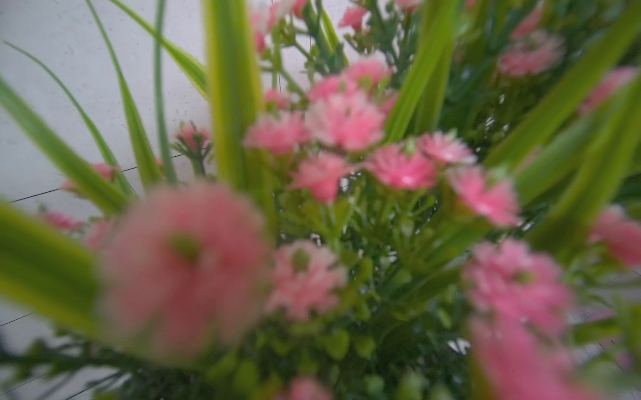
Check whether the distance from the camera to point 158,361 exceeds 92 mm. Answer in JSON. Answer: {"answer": false}
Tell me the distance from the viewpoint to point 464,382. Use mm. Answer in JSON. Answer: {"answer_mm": 68}
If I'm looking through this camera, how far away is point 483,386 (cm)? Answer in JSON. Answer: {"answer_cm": 5.4}
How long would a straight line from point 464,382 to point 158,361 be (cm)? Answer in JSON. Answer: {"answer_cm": 8.8}
